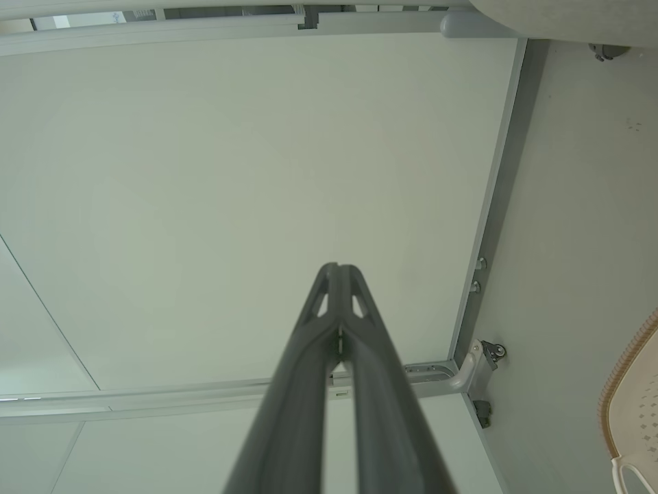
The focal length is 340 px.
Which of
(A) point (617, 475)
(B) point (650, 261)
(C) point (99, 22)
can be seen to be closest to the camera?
(A) point (617, 475)

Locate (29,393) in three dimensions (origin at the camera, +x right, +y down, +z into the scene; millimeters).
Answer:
(-980, 479, 1060)

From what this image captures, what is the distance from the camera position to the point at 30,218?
756mm

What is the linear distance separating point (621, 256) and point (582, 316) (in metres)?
0.150

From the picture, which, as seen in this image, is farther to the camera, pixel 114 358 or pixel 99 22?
pixel 114 358

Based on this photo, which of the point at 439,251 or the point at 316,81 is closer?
the point at 316,81

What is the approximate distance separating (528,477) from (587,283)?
571mm

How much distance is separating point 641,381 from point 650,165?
0.309 m

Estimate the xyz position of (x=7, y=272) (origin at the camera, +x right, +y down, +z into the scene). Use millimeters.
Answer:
(-814, 63, 822)

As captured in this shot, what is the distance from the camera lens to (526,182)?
76.5 centimetres

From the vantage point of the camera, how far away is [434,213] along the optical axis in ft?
2.716

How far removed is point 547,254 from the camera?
71.5 cm

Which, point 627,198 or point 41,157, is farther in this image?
point 41,157

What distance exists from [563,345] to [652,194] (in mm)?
353

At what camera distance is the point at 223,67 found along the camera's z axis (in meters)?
0.631

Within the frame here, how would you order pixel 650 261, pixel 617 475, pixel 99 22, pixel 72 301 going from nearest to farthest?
pixel 617 475 < pixel 650 261 < pixel 99 22 < pixel 72 301

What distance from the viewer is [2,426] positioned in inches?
39.22

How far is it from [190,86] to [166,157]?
0.523 feet

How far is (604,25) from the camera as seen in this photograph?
224 mm

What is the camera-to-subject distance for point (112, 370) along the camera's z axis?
40.82 inches

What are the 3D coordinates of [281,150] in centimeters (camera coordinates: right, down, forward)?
(-10.2, -20.7, 72.1)

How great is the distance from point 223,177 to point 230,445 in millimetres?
740

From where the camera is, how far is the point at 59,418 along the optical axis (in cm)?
101.7
